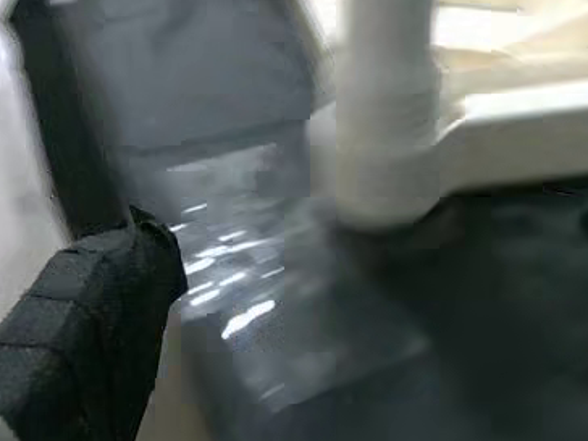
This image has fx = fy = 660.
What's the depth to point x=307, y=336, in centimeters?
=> About 22.3 centimeters.
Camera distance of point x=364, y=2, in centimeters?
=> Depth: 22.1 centimeters.
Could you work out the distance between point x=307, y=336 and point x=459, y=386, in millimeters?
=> About 52 millimeters.
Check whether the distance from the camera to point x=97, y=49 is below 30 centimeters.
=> No.
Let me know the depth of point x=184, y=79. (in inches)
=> 16.0 inches from the camera.
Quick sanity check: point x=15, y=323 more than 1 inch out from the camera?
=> Yes.
